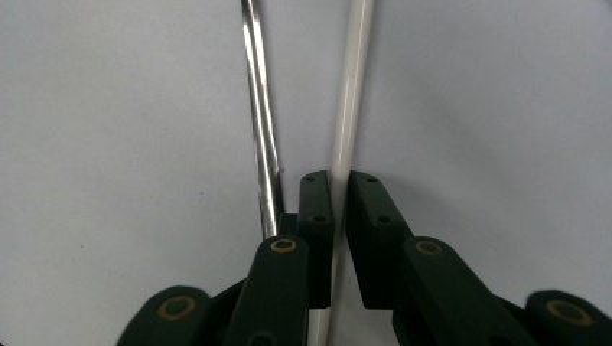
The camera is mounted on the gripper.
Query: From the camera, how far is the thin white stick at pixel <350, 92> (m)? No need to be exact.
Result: Approx. 0.10m
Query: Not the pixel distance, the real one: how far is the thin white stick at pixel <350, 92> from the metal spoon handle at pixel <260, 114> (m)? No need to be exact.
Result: Approx. 0.03m
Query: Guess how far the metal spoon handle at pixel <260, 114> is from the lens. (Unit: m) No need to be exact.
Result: Approx. 0.10m
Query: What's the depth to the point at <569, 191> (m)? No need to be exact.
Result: Approx. 0.10m
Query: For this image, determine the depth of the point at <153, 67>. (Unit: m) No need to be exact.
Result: Approx. 0.10m
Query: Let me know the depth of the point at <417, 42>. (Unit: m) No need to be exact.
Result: Approx. 0.10m
